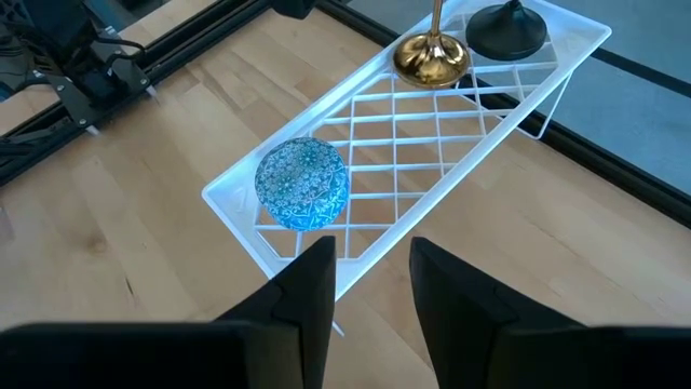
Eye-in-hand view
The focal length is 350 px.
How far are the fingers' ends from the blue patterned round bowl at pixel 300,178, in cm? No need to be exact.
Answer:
13 centimeters.
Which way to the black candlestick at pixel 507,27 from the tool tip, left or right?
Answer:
Right.
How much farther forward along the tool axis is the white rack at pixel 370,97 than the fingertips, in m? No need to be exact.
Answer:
0.22 meters.
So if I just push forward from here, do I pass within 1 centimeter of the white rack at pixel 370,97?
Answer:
No.
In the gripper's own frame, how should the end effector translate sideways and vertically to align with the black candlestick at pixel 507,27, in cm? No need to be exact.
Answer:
Right by 13 centimeters / up by 8 centimeters.
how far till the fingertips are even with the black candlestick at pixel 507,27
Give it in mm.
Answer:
238 millimeters.
